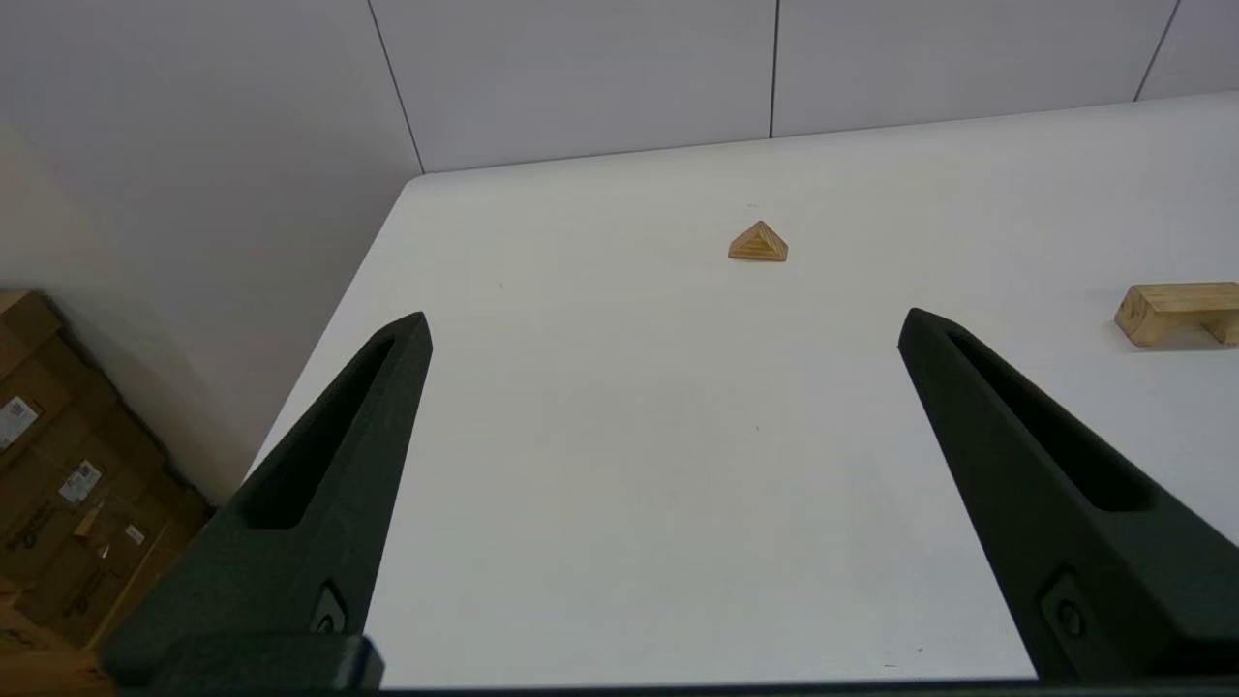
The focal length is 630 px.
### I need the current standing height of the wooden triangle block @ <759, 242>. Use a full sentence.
In this pose, the height of the wooden triangle block @ <759, 242> is 1.9 centimeters.

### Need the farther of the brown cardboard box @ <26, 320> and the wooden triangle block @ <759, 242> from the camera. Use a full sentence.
Out of the brown cardboard box @ <26, 320> and the wooden triangle block @ <759, 242>, the one further from the camera is the brown cardboard box.

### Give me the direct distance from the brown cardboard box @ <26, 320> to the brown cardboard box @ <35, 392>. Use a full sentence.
Between the brown cardboard box @ <26, 320> and the brown cardboard box @ <35, 392>, the distance is 10.2 centimeters.

